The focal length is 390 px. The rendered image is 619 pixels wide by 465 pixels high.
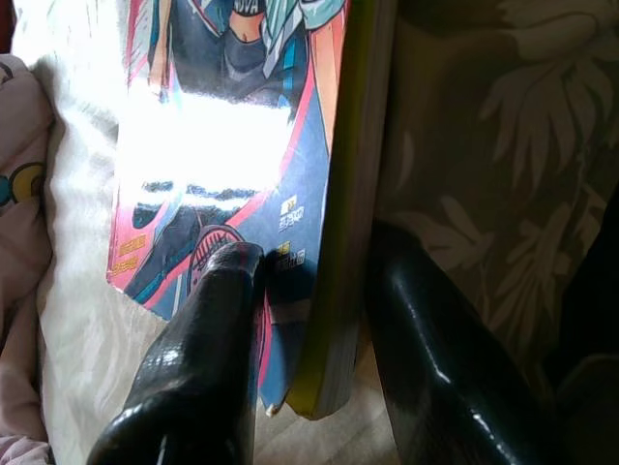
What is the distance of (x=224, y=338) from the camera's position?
6.1cm

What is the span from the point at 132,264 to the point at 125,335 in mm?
43

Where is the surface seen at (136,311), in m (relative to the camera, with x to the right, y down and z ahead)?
(-0.083, 0.041, 0.190)

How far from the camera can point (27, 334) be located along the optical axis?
422 mm

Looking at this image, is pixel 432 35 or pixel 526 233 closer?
pixel 432 35

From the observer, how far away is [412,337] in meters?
0.063

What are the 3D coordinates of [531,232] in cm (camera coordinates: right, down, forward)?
(7.4, 0.2, 12.6)

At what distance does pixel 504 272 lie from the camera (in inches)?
4.87

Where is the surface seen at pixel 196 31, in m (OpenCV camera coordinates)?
(-0.043, -0.077, 0.152)

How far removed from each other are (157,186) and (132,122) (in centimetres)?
5.2

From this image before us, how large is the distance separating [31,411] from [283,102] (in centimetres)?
45.8

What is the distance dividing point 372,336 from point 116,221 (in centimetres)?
17.2

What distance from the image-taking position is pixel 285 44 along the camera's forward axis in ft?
0.346

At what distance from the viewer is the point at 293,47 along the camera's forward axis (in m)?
0.102

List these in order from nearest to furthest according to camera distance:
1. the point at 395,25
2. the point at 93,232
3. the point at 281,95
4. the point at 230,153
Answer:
the point at 395,25 < the point at 281,95 < the point at 230,153 < the point at 93,232

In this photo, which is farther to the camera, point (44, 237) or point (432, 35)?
point (44, 237)

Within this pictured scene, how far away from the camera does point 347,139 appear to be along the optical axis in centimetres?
9.0

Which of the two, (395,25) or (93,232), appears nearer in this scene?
(395,25)

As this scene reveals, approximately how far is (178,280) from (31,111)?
16.95 inches

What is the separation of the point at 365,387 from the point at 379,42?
0.280 feet

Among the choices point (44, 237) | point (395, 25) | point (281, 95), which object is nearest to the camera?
point (395, 25)

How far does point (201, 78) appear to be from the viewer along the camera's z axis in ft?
0.488

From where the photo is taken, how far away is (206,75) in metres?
0.146
